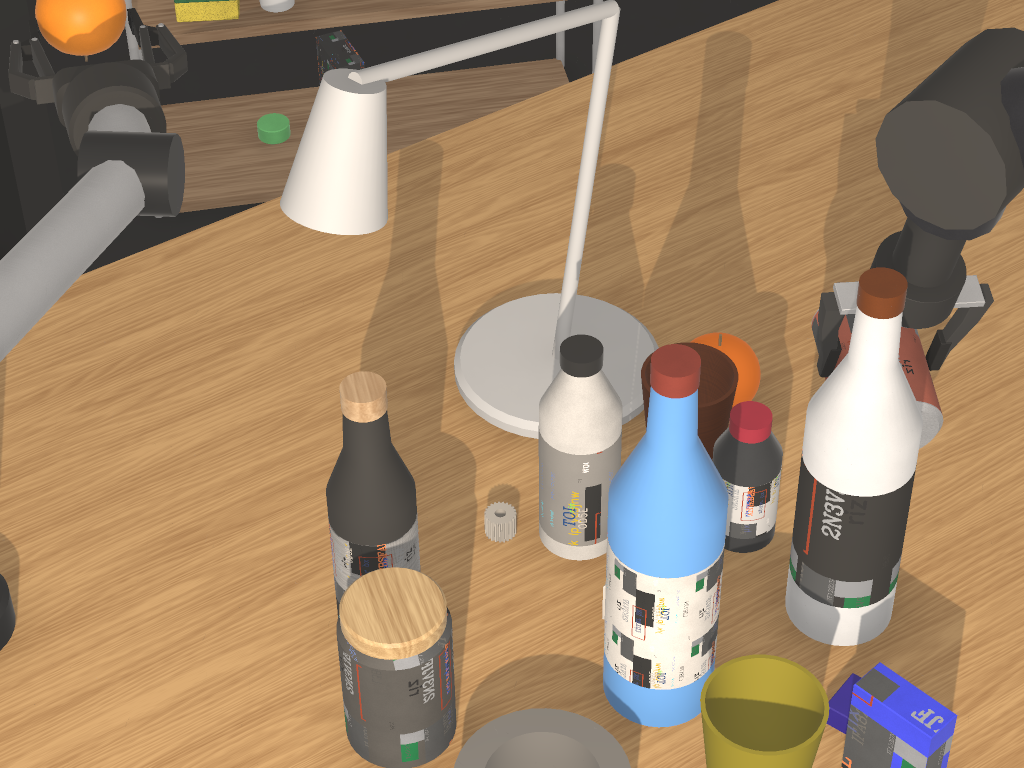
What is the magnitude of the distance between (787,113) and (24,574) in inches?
32.76

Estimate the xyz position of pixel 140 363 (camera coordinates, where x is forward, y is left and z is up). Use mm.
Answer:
(1745, 300, 17)

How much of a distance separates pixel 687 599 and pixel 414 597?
0.574ft

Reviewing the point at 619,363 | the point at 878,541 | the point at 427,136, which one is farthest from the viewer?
the point at 427,136

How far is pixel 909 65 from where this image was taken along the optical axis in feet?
6.707

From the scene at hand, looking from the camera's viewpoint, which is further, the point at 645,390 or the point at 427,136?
the point at 427,136

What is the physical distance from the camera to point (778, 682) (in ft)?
4.529

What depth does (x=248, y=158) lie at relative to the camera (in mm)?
3210

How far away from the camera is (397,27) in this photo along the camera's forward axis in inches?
137.55

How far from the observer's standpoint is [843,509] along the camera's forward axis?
1429 millimetres

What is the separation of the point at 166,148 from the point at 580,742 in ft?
1.715

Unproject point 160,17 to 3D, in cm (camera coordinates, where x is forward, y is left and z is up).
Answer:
(297.4, 48.4, 50.4)

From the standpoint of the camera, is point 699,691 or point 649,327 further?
point 649,327

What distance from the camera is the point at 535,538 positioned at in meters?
1.598

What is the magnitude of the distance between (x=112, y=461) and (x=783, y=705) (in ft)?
1.880

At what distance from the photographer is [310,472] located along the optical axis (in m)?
1.651

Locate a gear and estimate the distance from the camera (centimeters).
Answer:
(500, 522), 158.4 centimeters

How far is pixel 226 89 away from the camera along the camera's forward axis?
11.057 ft
